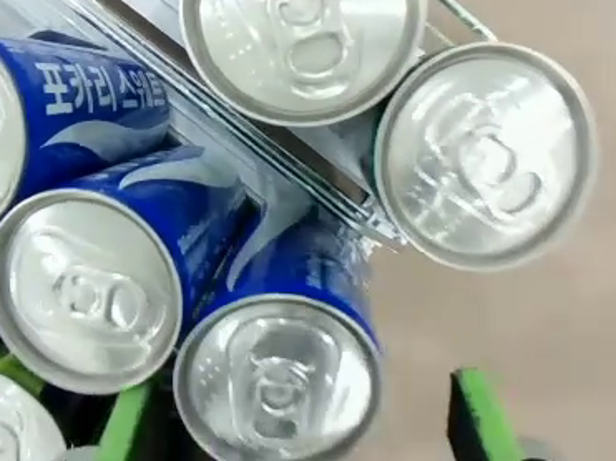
How far back from the lens is the point at (562, 213) (centimetres)? Digits only.
Answer: 13.2
So how much further back is the point at (7, 359) than the point at (183, 387), then (centimetres)? Digits only.
Answer: 2.9
What distance separates the point at (543, 208) from the camera (centimetres)? Digits only.
Answer: 13.2
From where this photo was taken, how far away is the point at (29, 385) (centimetres)? Digits only.
Answer: 16.4
